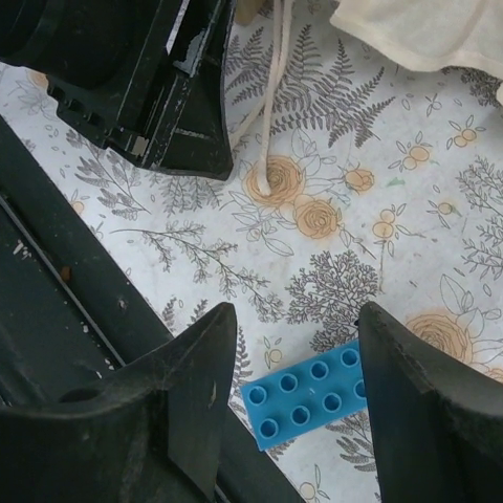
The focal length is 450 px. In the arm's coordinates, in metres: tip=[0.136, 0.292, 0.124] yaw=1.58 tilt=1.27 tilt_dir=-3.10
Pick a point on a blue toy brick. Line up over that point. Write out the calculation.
Blue toy brick: at (311, 393)
Spot straight below the gripper: (316, 355)
Error right in the image ≈ -0.002 m
Error up in the image ≈ -0.018 m
Image right, in the arm's axes = (cos(yaw), sin(yaw)) = (cos(1.58), sin(1.58)) = (-0.009, 1.000)
Image up, in the arm's axes = (-sin(yaw), cos(yaw)) = (-1.000, -0.009)
Move = error right * image right + error up * image up = -0.002 * (-0.009, 1.000) + (-0.018) * (-1.000, -0.009) = (0.018, -0.002) m
Goal = tip + move = (0.136, 0.292) + (0.018, -0.002) = (0.154, 0.290) m
Distance to move = sqrt(0.018^2 + (-0.002)^2) = 0.018 m
Already lined up (within 0.02 m)? 0.018 < 0.02, so yes
